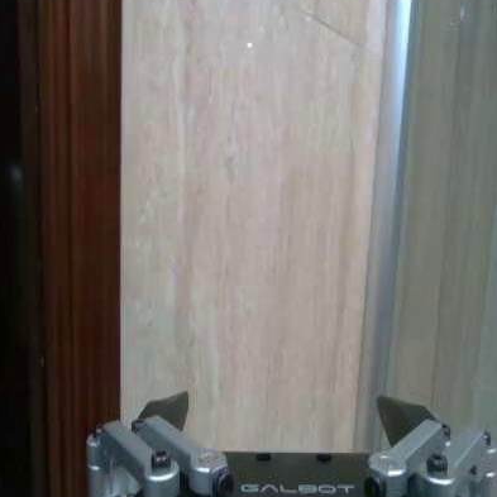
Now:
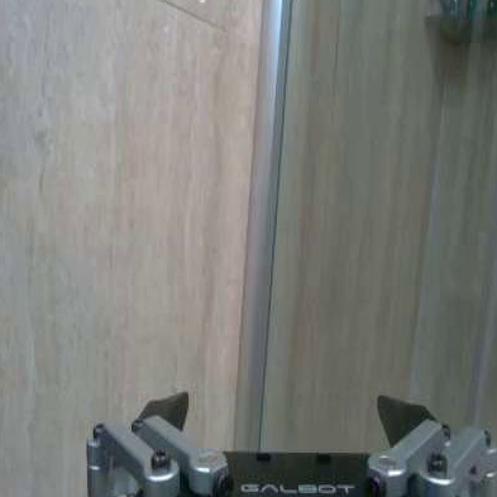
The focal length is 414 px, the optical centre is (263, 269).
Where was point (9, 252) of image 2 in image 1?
[204, 277]
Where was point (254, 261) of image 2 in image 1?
[379, 271]
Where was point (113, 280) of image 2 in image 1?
[275, 298]
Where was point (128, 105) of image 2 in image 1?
[290, 126]
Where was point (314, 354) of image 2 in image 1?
[447, 362]
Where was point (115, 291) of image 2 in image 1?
[276, 309]
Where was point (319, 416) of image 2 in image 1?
[454, 422]
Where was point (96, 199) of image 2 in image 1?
[266, 219]
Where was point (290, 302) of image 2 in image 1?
[418, 311]
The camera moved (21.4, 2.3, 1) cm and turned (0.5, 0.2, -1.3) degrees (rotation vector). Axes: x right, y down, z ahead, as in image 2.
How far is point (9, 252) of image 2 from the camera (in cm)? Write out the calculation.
Match in image 1: (204, 277)
Lens distortion: small
With the camera's turn undone = (204, 277) rotated by (-0.5, -0.2, 1.3) degrees = (202, 279)
Disparity in x = 202 − 9 = 193 px
Pixels from centre = 202 − 263 = -61 px
Depth = (focal length × move right − pixels from centre × move ahead) ÷ disparity = (414 × 21.4 − (-61) × 1) ÷ 193 = (8859.6 − (-61)) ÷ 193 = 8920.6 ÷ 193 = 46.2 cm
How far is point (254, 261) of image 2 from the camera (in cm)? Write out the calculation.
Match in image 1: (379, 271)
Lens distortion: small
With the camera's turn undone = (379, 271) rotated by (-0.5, -0.2, 1.3) degrees = (377, 277)
Disparity in x = 377 − 254 = 123 px
Pixels from centre = 377 − 263 = 114 px
Depth = (focal length × move right − pixels from centre × move ahead) ÷ disparity = (414 × 21.4 − 114 × 1) ÷ 123 = (8859.6 − 114) ÷ 123 = 8745.6 ÷ 123 = 71.1 cm
